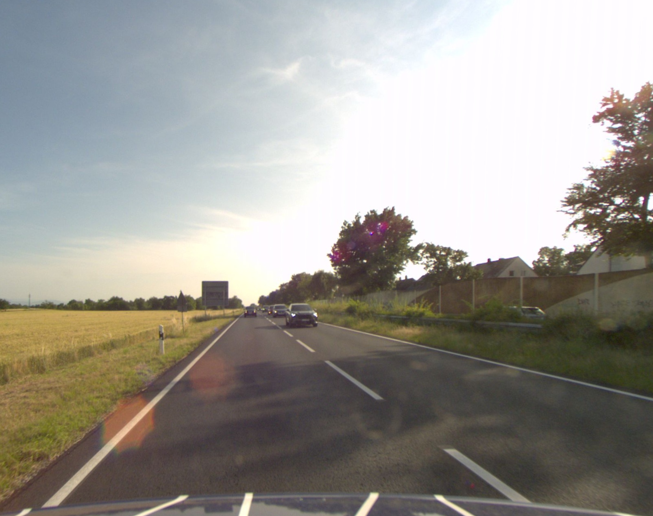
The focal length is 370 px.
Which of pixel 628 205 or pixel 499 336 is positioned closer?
pixel 499 336

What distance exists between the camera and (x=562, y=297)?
28.5 meters

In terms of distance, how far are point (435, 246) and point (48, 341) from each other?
43125mm

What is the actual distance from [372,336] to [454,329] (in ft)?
11.4

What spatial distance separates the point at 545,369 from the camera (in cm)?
907

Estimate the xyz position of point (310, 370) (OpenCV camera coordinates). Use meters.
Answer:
(-0.45, 2.76, 8.92)

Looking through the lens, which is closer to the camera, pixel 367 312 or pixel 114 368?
pixel 114 368

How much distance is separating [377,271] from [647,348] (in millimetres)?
65531

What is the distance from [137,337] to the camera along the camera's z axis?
64.6 feet

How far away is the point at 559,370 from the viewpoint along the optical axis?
9065 mm

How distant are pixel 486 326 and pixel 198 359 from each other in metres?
10.5

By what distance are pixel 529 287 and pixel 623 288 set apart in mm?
6884

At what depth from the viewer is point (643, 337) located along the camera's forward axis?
9638 millimetres

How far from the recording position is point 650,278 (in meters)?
23.4

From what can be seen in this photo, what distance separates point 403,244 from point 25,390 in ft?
224

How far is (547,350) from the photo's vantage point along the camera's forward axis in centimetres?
1097

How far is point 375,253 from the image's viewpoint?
70439 millimetres

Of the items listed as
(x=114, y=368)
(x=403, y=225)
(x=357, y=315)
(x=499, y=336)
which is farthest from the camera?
(x=403, y=225)

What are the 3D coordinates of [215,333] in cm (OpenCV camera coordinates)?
(-685, 456, 2140)

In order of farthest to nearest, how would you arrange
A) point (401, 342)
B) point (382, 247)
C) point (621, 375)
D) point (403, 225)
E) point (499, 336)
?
point (403, 225)
point (382, 247)
point (401, 342)
point (499, 336)
point (621, 375)

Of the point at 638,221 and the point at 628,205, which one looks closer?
the point at 628,205

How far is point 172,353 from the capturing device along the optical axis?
11.9m

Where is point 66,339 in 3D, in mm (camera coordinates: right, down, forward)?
(-14276, 4314, 17484)
